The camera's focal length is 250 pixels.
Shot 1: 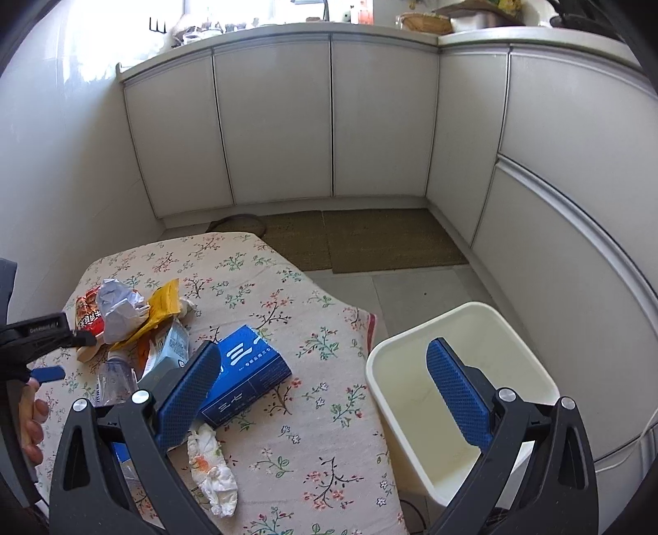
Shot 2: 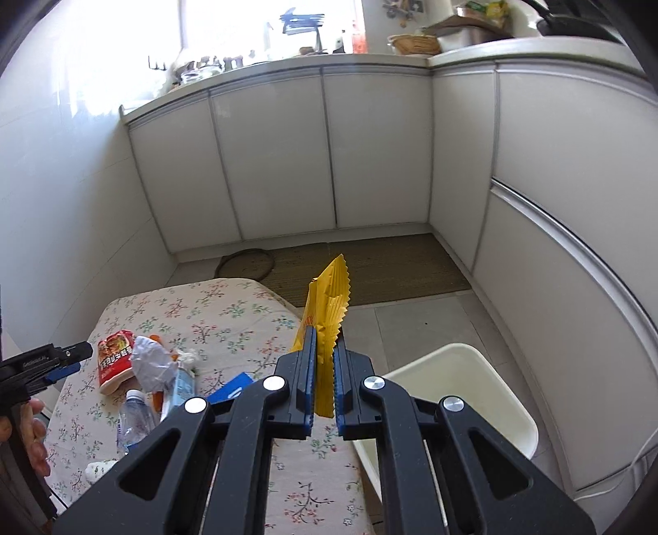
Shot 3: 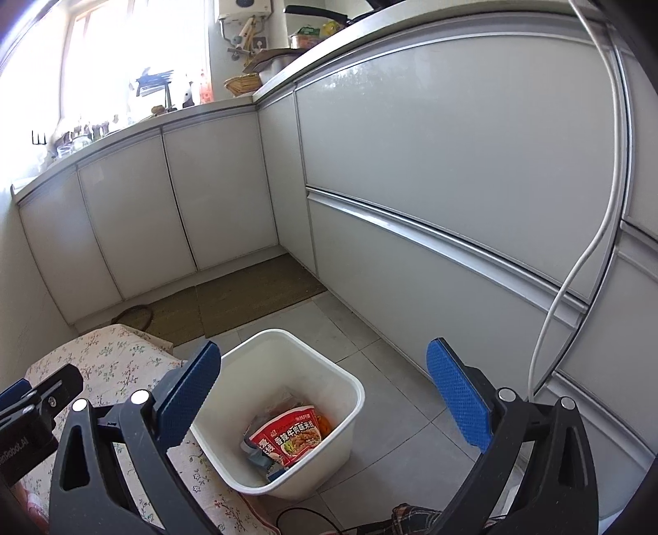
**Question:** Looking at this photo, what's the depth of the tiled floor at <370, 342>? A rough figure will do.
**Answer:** around 71 cm

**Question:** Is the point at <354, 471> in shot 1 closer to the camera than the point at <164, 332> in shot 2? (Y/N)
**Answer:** Y

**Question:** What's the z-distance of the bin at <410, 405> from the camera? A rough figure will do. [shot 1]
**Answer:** around 42 cm

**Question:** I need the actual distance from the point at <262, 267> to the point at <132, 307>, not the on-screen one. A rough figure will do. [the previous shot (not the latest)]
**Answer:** around 58 cm

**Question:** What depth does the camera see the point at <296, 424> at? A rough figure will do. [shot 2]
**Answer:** around 6 cm

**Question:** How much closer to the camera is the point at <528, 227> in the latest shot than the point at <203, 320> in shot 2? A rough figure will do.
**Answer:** 21 cm

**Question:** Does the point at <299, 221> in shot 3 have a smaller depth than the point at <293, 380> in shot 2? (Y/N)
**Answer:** N

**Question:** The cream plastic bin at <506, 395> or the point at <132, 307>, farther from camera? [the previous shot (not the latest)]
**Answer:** the point at <132, 307>

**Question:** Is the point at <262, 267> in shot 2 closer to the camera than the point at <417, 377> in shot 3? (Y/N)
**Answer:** N

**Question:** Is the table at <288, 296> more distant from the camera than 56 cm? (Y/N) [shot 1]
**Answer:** N

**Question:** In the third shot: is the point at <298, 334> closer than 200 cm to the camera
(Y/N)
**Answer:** Y

